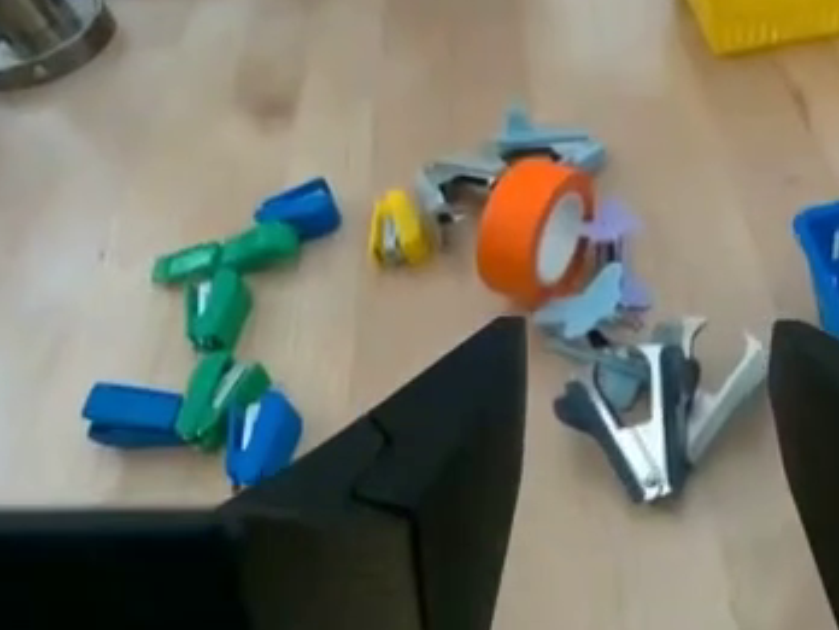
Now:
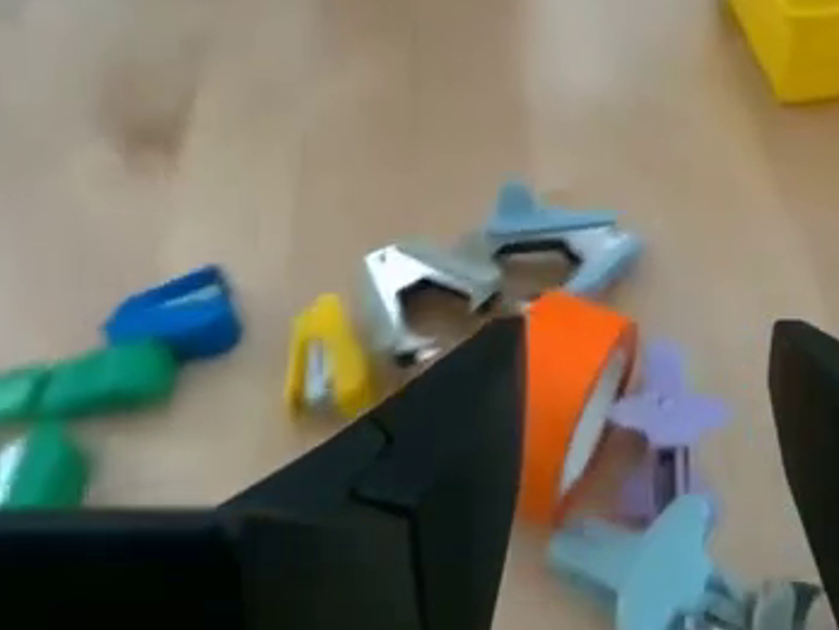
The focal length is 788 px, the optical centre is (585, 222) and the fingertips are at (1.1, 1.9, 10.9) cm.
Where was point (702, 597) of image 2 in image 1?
[617, 312]
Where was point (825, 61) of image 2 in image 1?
[740, 20]
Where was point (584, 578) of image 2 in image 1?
[556, 328]
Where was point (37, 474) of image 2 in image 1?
[221, 301]
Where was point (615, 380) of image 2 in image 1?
[580, 213]
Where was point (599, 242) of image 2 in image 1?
[574, 150]
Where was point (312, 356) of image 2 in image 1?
[386, 224]
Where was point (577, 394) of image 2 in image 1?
[536, 210]
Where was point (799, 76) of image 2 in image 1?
[722, 32]
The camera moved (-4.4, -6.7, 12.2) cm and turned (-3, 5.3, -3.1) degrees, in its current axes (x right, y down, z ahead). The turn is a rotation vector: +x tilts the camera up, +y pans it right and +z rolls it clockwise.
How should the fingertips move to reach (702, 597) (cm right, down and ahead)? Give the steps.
Same point in image 1: (617, 312)
Lens distortion: small
Corrected for the turn = (617, 312) rotated by (3, -5.3, 3.1) degrees = (540, 270)
Parallax in y = 270 - 597 = -327 px
Pixels from centre = 270 - 222 = 48 px
Depth = (focal length * move down - pixels from centre * move ahead) / parallax = (788 * (-6.7) - 48 * 12.2) / (-327) = (-5279.6 - 585.6) / (-327) = -5865.2 / (-327) = 17.9 cm
Right of the camera = (x - centre x) * depth / focal length = (702 - 585) * 17.9 / 788 = 2.7 cm
Down from the camera = (y - centre y) * depth / focal length = (597 - 222) * 17.9 / 788 = 8.5 cm
Offset = (right, down, depth) - fingertips = (2.7, 8.5, 17.9) - (1.1, 1.9, 10.9) = (1.6, 6.6, 7.0) cm
Would the fingertips close on that exact spot? no
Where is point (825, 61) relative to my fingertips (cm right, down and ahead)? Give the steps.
Same point in image 1: (740, 20)
Lens distortion: small
Corrected for the turn = (740, 20) rotated by (3, -5.3, 3.1) degrees = (679, -15)
Parallax in x = 679 - 825 = -146 px
Pixels from centre = 679 - 585 = 94 px
Depth = (focal length * move right - pixels from centre * move ahead) / parallax = (788 * (-4.4) - 94 * 12.2) / (-146) = (-3467.2 - 1146.8) / (-146) = -4614 / (-146) = 31.6 cm
Right of the camera = (x - centre x) * depth / focal length = (825 - 585) * 31.6 / 788 = 9.6 cm
Down from the camera = (y - centre y) * depth / focal length = (61 - 222) * 31.6 / 788 = -6.5 cm
Offset = (right, down, depth) - fingertips = (9.6, -6.5, 31.6) - (1.1, 1.9, 10.9) = (8.5, -8.4, 20.7) cm
Would the fingertips close on that exact spot? no
